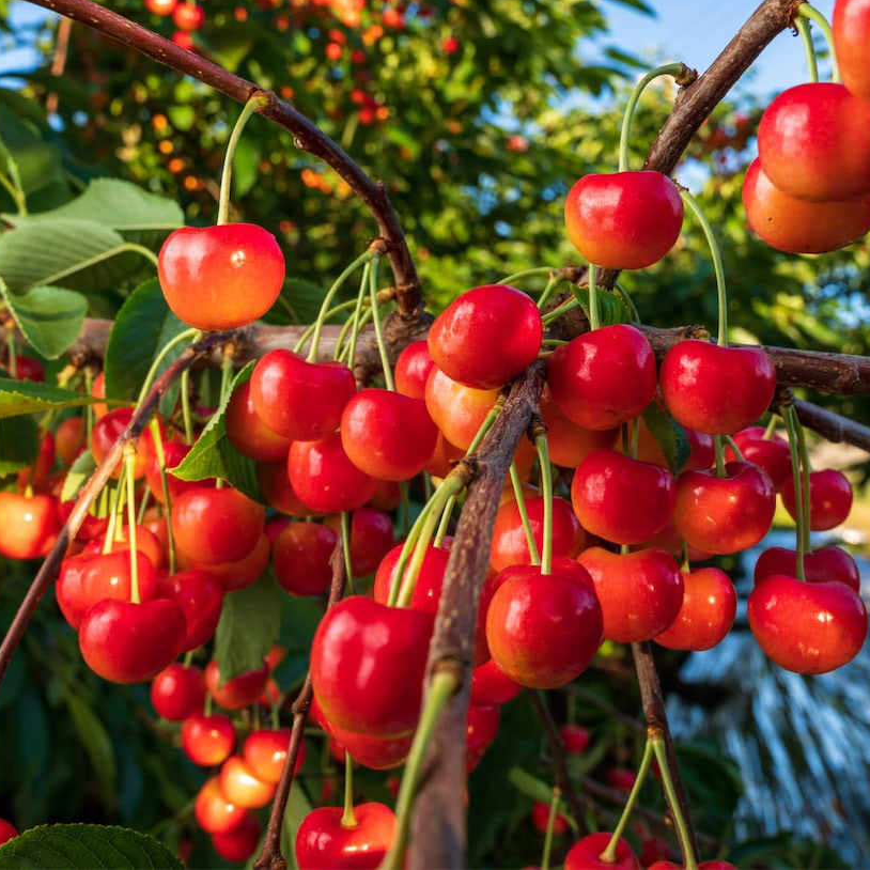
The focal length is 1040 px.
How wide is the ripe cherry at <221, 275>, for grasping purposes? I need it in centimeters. 2 centimeters
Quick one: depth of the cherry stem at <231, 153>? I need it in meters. 0.19 meters
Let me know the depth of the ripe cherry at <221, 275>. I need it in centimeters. 19 centimeters
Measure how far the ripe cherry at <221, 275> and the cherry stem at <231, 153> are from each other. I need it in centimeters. 2 centimeters
